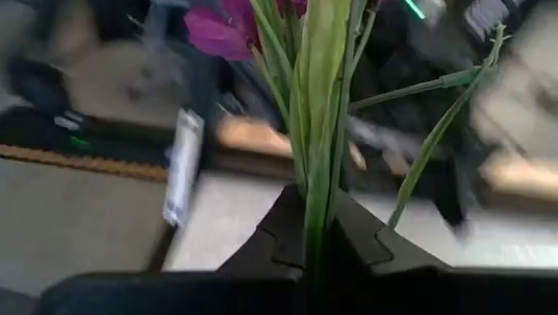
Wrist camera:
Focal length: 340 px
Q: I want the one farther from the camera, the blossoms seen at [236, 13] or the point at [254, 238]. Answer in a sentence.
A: Of the blossoms seen at [236, 13] and the point at [254, 238], the camera is farther from the blossoms seen at [236, 13].
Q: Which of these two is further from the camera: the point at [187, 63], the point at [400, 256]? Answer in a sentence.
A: Of the pair the point at [187, 63] and the point at [400, 256], the one farther out is the point at [187, 63].
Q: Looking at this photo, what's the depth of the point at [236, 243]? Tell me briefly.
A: The point at [236, 243] sits 43.1cm from the camera.
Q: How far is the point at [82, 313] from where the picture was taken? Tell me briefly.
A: The camera is separated from the point at [82, 313] by 3.6cm.
